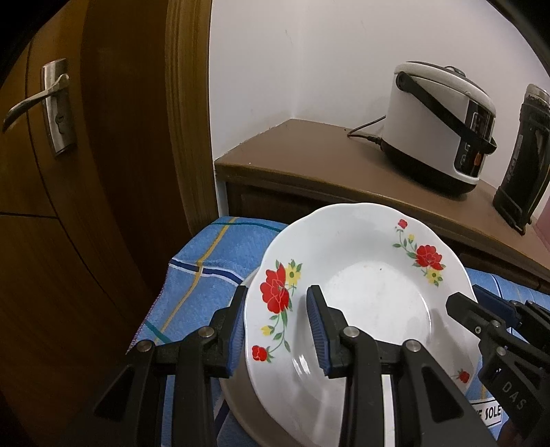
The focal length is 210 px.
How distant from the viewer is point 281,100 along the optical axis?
429 millimetres

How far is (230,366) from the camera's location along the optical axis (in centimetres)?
6.8

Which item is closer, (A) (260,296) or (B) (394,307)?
(A) (260,296)

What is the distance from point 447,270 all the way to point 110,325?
0.58m

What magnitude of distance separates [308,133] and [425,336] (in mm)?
429

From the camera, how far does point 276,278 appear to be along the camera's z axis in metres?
0.12

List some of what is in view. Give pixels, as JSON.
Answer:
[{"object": "metal handle", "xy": [58, 86]}, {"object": "wooden door", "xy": [86, 172]}]

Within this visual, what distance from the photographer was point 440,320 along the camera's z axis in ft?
0.39

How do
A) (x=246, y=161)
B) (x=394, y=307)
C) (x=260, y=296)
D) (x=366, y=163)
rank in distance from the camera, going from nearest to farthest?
(x=260, y=296) < (x=394, y=307) < (x=246, y=161) < (x=366, y=163)

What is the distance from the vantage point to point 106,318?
12.63 inches

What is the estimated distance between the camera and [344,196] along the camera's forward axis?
24.5cm

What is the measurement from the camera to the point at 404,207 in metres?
0.22

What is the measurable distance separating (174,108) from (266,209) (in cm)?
18.4

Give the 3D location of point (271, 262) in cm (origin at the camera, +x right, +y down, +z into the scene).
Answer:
(-0.3, 1.5, 12.1)

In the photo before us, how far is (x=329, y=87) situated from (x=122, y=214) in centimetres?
58.5

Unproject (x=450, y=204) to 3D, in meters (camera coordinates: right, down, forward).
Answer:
(0.267, -0.050, 0.240)

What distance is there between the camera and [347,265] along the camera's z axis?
149mm

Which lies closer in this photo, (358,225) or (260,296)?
(260,296)
